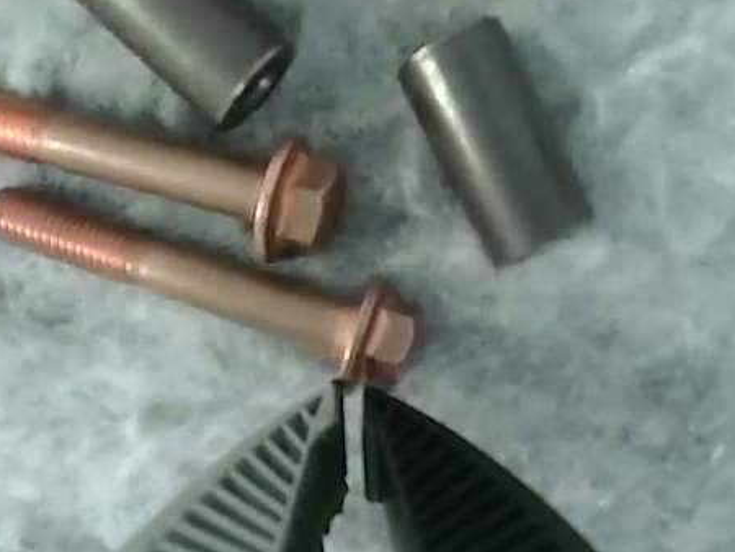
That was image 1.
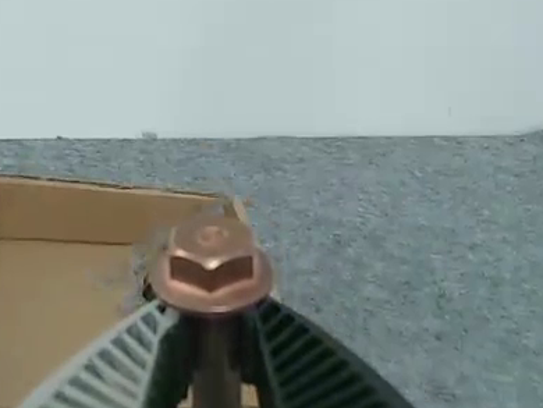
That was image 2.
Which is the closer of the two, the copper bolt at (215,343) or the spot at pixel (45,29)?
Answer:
copper bolt at (215,343)
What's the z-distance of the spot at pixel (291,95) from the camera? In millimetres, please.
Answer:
531
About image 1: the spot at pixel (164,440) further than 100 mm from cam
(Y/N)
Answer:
Y
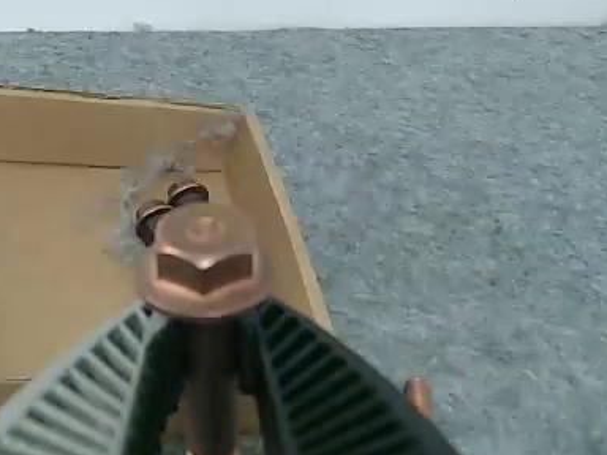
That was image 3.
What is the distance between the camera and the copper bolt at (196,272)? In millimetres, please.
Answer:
115
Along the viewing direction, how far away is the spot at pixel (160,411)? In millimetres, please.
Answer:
107
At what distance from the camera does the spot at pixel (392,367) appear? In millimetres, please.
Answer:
364
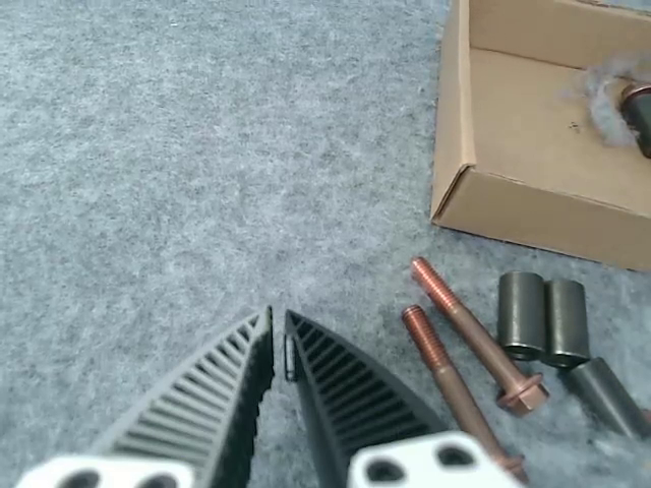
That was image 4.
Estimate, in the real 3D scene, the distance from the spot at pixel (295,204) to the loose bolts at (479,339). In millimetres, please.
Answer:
107
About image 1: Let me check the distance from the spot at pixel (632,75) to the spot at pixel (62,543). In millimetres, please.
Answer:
142
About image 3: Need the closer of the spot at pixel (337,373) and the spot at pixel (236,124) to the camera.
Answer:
spot at pixel (337,373)
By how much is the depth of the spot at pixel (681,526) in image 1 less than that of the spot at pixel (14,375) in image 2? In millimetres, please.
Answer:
163
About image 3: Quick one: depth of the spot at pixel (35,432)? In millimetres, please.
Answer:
90
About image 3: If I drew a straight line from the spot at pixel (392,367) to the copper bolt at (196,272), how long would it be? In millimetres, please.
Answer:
264
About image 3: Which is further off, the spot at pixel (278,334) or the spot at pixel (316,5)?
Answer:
spot at pixel (316,5)
